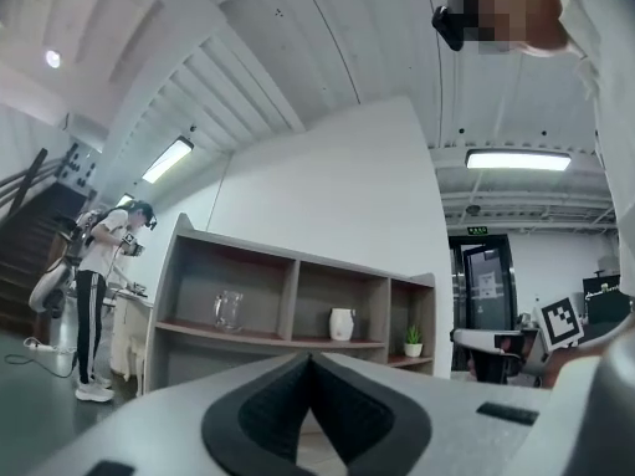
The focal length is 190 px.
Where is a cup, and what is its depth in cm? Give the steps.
Pixel: (341, 323)
Opposite edges: (342, 308), (342, 341)
Size in pixels = 341 - 308 = 33 px
Actual size ≈ 9.8 cm
Distance from the camera = focal length * actual size / size in pixels = 190 * 9.8 / 33 = 56.4 cm
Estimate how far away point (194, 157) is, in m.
2.105
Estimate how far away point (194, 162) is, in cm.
218.8
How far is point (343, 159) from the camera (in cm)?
123.6
